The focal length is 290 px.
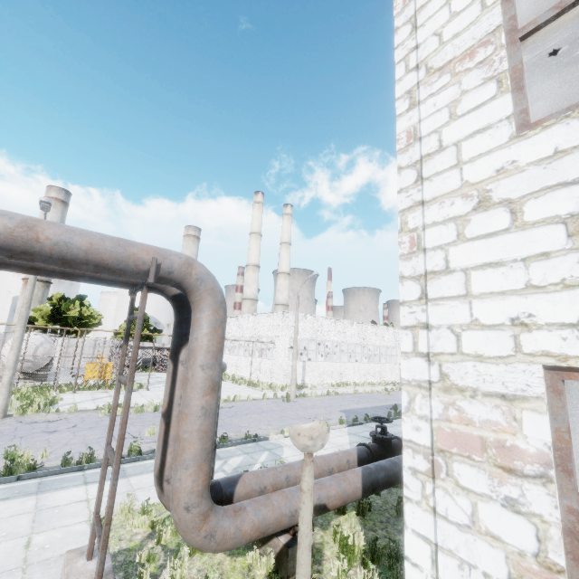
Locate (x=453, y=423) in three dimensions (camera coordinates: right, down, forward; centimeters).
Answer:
(138, 113, 244)

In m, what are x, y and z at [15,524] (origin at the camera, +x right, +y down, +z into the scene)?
(-5.75, 4.94, 6.09)

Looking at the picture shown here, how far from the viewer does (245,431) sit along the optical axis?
13.8 m

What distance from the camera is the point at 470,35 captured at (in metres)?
2.90

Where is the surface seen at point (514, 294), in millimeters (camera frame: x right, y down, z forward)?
(1747, 39, 2250)

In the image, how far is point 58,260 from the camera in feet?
12.2

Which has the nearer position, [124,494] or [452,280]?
[452,280]

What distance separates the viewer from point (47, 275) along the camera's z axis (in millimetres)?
4492

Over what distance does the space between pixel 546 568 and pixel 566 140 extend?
2.95m

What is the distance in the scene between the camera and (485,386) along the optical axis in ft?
7.55

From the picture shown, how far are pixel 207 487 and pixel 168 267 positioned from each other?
3409mm

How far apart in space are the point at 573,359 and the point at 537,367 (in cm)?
20

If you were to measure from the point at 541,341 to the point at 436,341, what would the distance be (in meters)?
0.75

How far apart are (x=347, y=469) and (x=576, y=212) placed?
758 cm

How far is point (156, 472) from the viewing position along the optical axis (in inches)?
199

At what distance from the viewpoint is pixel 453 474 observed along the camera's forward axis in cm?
237

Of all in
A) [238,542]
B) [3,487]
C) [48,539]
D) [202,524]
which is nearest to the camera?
[202,524]

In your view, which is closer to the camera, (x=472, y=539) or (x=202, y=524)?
(x=472, y=539)

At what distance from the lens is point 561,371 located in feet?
6.55

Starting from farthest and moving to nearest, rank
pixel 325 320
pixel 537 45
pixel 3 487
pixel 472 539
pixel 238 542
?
1. pixel 325 320
2. pixel 3 487
3. pixel 537 45
4. pixel 238 542
5. pixel 472 539

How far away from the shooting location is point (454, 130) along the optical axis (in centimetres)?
287

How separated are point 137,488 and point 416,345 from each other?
28.8ft

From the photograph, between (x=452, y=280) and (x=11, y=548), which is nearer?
(x=452, y=280)
